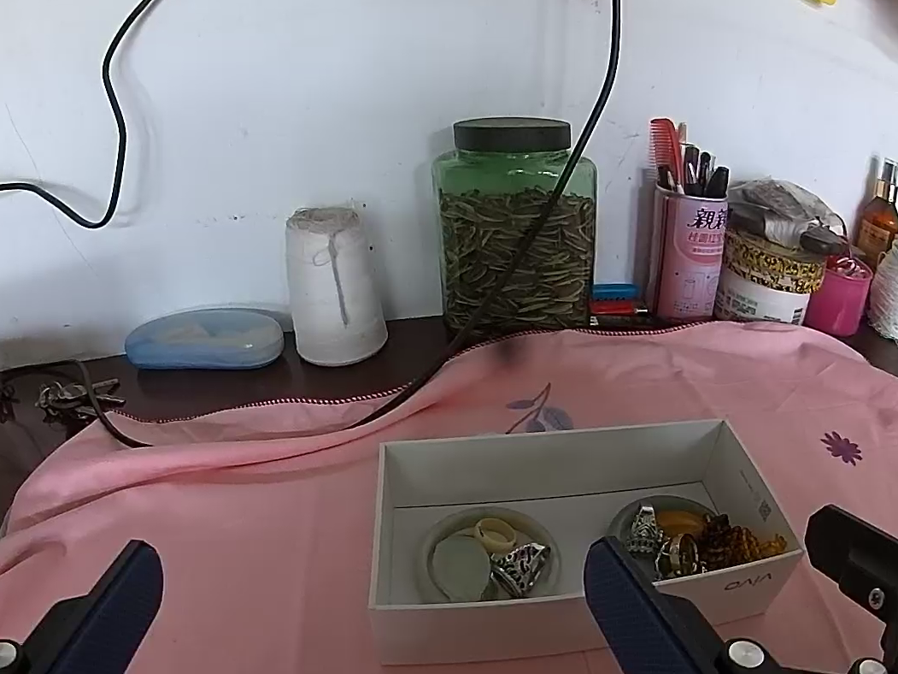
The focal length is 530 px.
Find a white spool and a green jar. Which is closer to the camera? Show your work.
White spool: pixel (331, 283), depth ≈ 37.2 cm
Green jar: pixel (493, 186), depth ≈ 32.8 cm
Depths: 32.8 < 37.2
Answer: green jar
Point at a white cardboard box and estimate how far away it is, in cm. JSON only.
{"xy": [569, 480], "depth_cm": 25.7}
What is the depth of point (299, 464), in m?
0.307
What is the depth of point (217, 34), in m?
0.324
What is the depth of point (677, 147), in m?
0.351
